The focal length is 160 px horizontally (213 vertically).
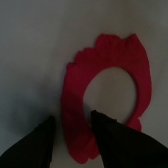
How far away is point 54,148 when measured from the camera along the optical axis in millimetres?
142

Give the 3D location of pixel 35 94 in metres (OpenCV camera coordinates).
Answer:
(-0.041, 0.007, 0.129)

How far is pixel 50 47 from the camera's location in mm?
126

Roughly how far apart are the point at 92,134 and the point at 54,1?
92mm

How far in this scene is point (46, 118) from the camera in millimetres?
135

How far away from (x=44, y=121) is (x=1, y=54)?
0.052 metres

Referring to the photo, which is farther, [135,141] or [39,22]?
[39,22]

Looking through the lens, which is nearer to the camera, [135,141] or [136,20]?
[135,141]

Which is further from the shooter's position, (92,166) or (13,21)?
(92,166)

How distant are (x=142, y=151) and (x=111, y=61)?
70mm

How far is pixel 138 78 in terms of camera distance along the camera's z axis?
14.4cm

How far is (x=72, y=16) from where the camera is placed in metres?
0.127

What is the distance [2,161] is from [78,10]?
0.097 metres

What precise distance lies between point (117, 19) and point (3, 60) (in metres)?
0.095

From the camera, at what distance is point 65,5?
0.124 m

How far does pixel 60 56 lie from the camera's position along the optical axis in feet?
0.421

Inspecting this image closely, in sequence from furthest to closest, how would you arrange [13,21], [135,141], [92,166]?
[92,166] → [13,21] → [135,141]

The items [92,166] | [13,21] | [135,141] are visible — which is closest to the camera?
[135,141]

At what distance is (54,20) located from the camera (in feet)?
0.407

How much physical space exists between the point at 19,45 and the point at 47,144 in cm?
6.2

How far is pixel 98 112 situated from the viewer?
5.56 inches

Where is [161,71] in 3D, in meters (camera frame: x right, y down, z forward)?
(0.072, -0.008, 0.151)

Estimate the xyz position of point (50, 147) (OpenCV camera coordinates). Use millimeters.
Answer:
(-27, 38, 122)
